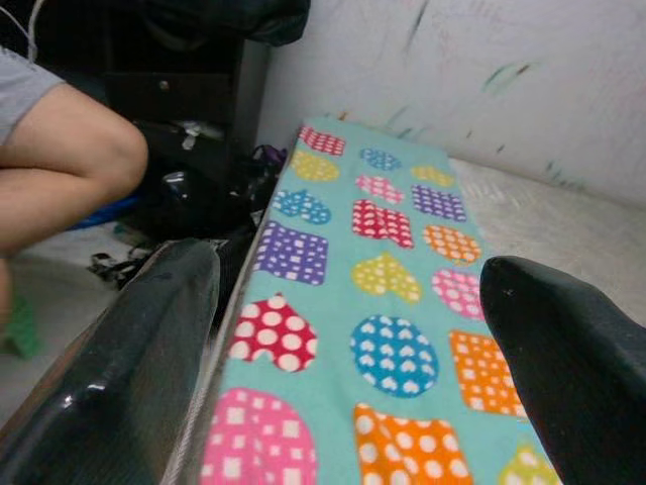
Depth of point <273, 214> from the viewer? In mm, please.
around 781 millimeters

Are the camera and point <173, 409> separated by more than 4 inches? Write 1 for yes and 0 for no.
0

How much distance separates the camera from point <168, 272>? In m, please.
around 0.077 meters

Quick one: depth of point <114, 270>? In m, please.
around 1.085 meters

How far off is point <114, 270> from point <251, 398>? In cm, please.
around 78.8 centimeters

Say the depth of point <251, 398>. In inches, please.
around 18.3 inches

